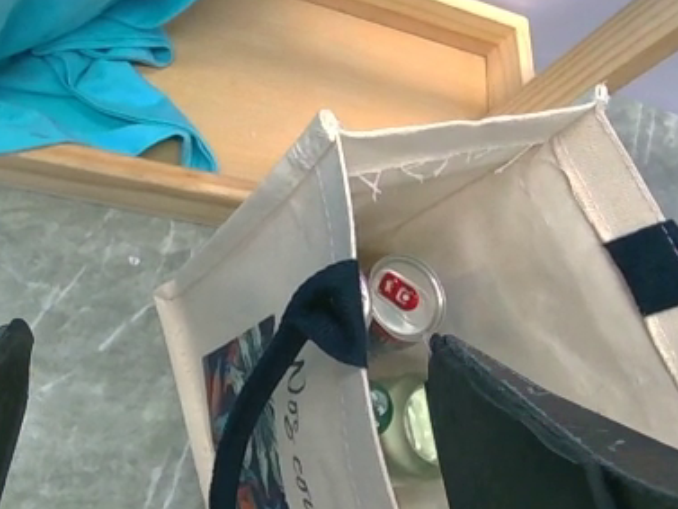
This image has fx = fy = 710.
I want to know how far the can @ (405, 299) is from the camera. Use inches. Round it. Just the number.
16
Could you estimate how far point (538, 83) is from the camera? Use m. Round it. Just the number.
0.58
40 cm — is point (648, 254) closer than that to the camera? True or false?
true
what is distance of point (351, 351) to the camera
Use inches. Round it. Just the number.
9
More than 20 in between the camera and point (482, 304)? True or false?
false
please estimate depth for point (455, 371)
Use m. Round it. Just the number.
0.13
